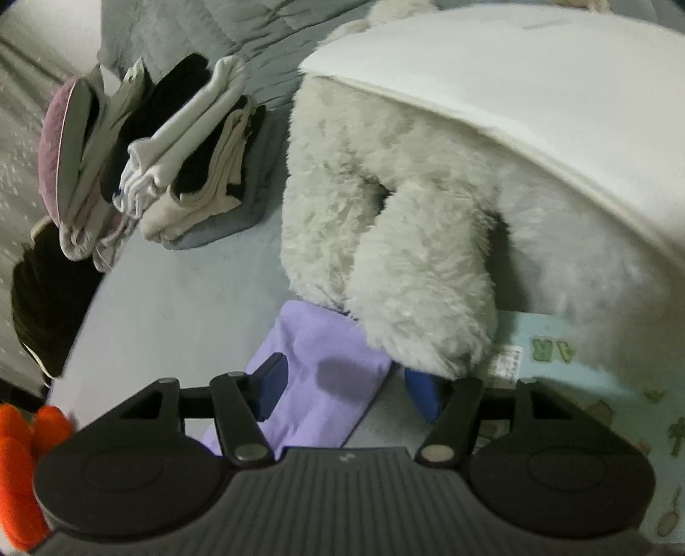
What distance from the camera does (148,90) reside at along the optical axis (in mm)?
723

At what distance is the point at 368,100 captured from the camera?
0.470 ft

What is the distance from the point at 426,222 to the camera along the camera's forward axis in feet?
0.432

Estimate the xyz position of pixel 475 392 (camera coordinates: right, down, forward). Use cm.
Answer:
(3.8, 3.2, 8.3)

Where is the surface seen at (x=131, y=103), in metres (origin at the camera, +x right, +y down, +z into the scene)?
(-0.650, -0.546, 0.683)

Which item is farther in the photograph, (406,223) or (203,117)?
(203,117)

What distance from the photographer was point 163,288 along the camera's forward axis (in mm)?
404

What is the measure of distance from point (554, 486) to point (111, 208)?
3.441ft

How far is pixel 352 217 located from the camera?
0.172m

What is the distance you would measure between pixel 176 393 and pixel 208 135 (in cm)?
27.4

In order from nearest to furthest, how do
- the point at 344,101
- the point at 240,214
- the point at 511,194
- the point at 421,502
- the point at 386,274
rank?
the point at 421,502 → the point at 511,194 → the point at 386,274 → the point at 344,101 → the point at 240,214

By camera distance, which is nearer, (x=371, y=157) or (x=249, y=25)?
(x=371, y=157)

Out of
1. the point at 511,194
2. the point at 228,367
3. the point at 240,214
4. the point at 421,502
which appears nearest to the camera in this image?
the point at 421,502

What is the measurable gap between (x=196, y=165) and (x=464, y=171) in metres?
0.245

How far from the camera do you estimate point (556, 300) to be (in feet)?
0.225

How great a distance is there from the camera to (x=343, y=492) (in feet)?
0.151

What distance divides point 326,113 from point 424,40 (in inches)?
3.20

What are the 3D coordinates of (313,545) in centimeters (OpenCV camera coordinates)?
(-0.5, 3.8, 3.4)

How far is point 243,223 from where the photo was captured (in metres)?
0.315

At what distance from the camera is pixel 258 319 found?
0.240 meters

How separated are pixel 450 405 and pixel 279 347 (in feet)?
0.464

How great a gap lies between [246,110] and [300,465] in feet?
1.098
